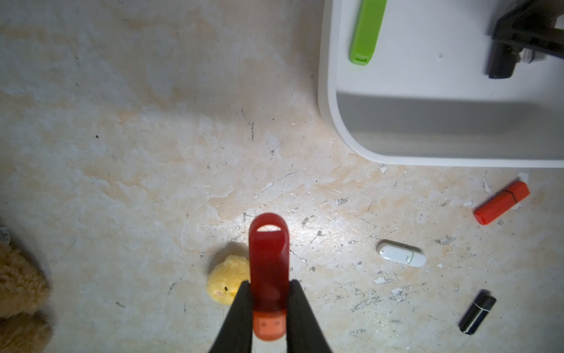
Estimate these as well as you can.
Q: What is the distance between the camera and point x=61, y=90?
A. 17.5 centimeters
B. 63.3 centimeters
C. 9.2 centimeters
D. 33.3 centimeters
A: A.
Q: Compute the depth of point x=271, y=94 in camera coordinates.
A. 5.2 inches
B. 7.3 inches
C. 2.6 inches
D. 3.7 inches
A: B.
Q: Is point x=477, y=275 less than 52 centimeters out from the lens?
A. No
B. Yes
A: B.
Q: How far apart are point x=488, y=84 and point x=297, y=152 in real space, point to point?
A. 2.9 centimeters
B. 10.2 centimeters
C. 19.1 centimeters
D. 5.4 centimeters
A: C.
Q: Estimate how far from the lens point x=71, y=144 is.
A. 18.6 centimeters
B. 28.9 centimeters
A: A.
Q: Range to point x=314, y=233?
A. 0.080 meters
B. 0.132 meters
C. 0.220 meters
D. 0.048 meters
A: C.
